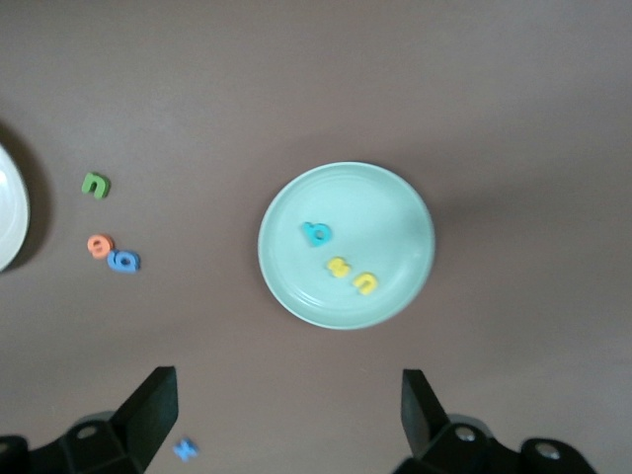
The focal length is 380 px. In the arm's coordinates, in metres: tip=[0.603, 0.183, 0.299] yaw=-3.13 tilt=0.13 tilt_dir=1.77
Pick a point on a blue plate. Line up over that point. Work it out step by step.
Blue plate: at (348, 234)
Where the gripper would land: (300, 230)
Offset right in the image ≈ 0.056 m
Offset up in the image ≈ -0.006 m
Image right, in the arm's axes = (cos(yaw), sin(yaw)) = (cos(-3.13), sin(-3.13)) = (-1.000, -0.012)
Image up, in the arm's axes = (-sin(yaw), cos(yaw)) = (0.012, -1.000)
Move = offset right × image right + offset up × image up = 0.056 × (-1.000, -0.012) + (-0.006) × (0.012, -1.000) = (-0.056, 0.005) m
Target = tip + move = (0.603, 0.183) + (-0.056, 0.005) = (0.547, 0.188) m
Distance to move = √((-0.056)² + 0.005²) = 0.056 m
Lined up to begin with (within 0.02 m)? 0.056 ≥ 0.02, so no
